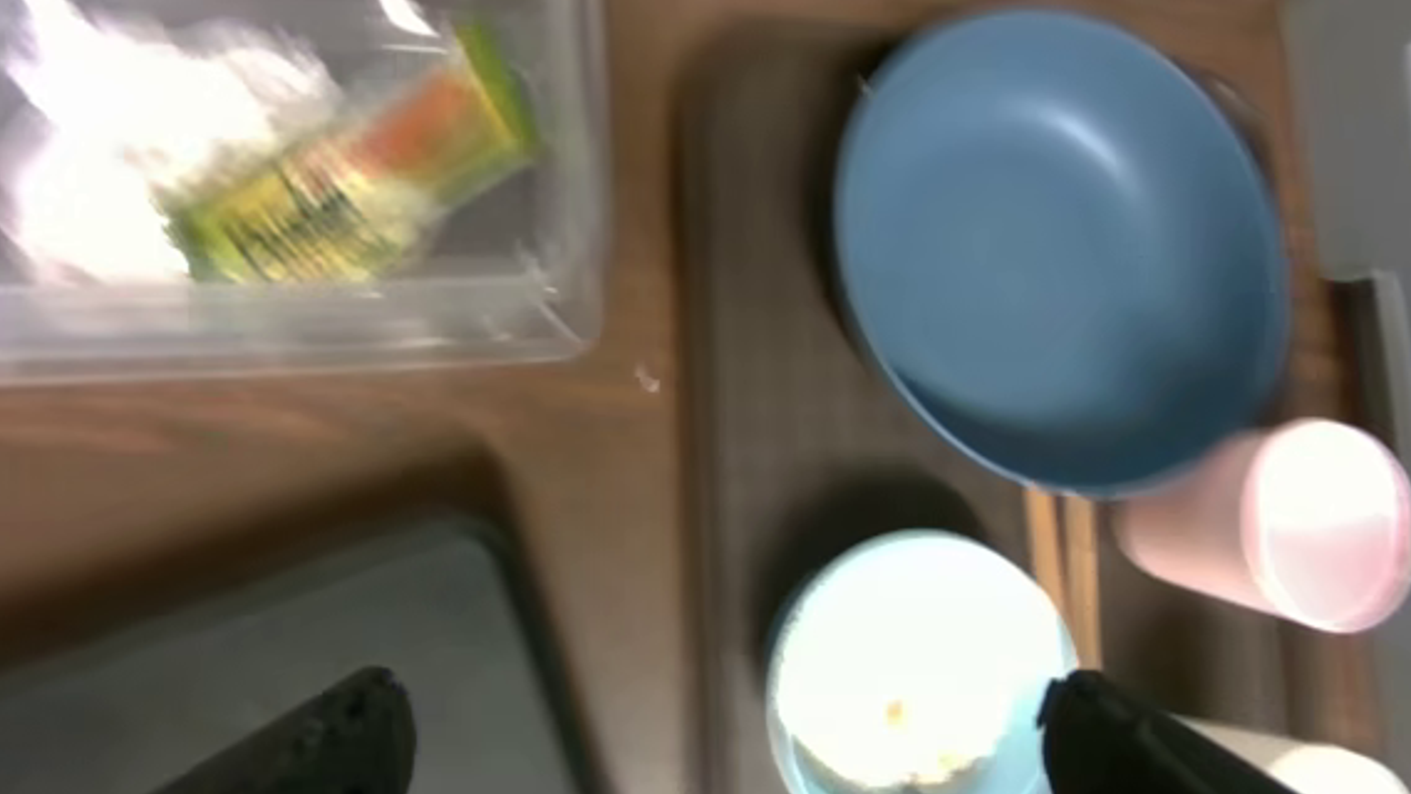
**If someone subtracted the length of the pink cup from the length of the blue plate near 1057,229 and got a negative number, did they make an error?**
Yes

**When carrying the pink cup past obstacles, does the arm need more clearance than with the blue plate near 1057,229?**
No

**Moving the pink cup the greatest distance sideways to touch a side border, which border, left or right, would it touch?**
Left

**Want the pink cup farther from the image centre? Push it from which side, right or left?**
Left

